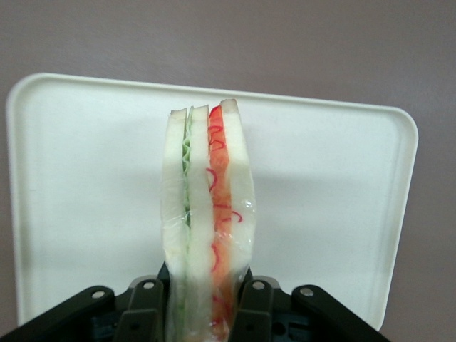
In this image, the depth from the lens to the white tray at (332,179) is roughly 29 cm.
